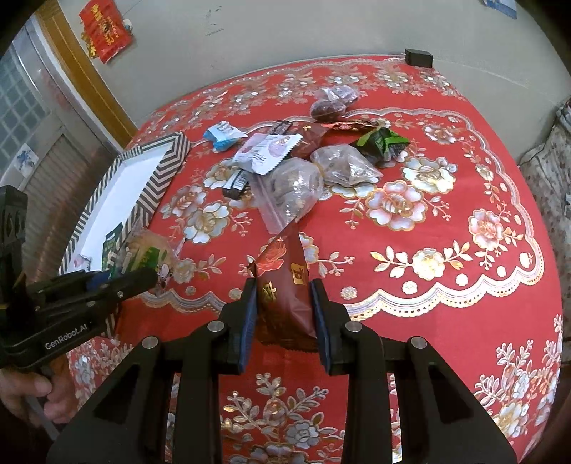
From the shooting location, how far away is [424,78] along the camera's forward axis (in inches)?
11.64

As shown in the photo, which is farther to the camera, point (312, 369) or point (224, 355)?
point (312, 369)

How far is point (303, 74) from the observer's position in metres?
0.390

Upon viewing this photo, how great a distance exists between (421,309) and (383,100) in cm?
30.7

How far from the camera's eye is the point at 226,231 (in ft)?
0.735

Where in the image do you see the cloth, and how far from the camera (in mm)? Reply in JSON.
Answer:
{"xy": [428, 214], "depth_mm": 173}

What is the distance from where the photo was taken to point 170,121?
0.448 meters

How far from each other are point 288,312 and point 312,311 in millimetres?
12

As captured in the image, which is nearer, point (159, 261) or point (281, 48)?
point (159, 261)

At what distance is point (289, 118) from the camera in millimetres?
301

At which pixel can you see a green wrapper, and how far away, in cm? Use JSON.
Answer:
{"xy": [384, 143], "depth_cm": 19.4}

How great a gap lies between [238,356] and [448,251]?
0.183 m

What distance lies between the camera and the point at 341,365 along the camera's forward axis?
0.064 meters

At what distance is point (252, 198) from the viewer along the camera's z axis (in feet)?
0.776

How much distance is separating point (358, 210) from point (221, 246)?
0.455ft

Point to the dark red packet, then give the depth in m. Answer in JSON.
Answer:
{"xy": [286, 286], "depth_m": 0.103}

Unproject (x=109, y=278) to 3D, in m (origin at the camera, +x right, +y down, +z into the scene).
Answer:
(-0.146, 0.037, 0.140)

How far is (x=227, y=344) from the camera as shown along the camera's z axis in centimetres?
7.2

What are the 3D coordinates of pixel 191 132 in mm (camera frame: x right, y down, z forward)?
(-178, -197, 369)

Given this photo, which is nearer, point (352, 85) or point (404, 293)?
point (404, 293)
